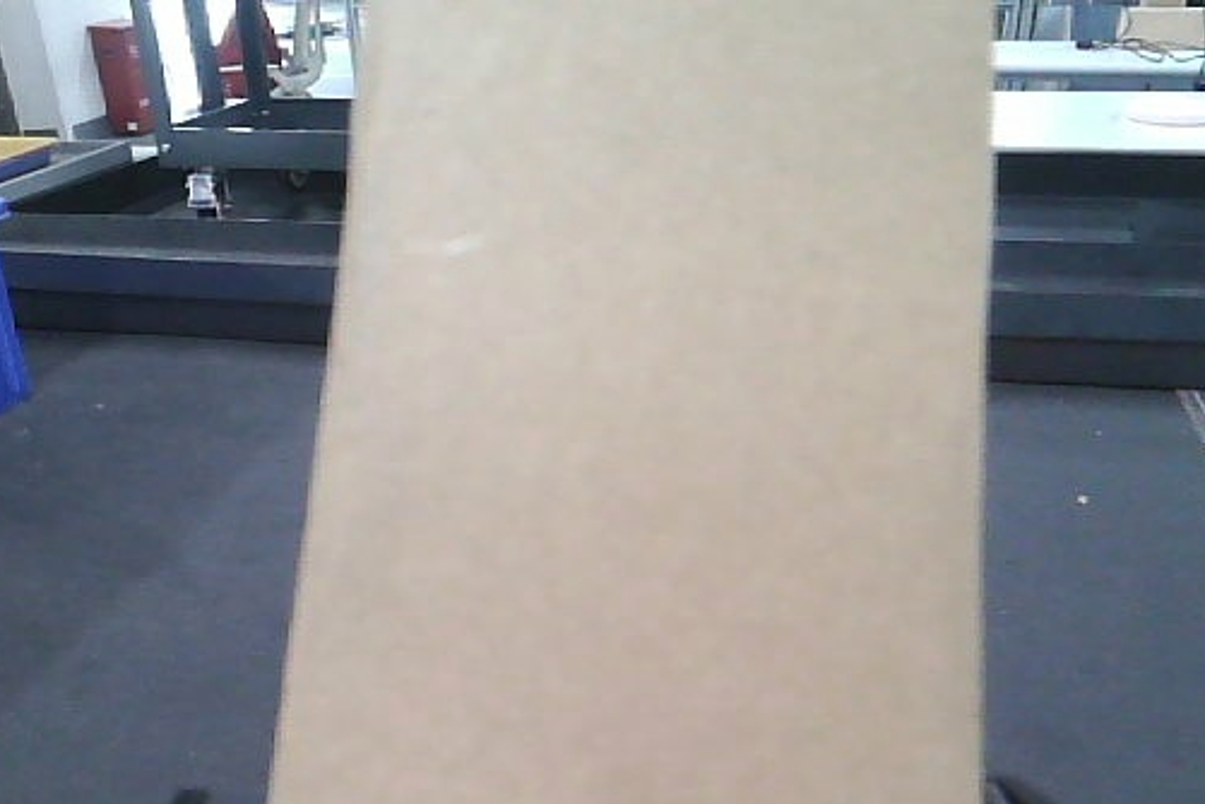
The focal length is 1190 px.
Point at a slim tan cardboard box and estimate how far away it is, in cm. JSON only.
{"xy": [631, 552], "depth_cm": 8.4}
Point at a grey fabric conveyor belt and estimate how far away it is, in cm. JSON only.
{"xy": [27, 696], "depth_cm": 67.6}
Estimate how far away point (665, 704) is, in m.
0.083
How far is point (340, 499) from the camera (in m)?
0.087
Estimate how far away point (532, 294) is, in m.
0.087
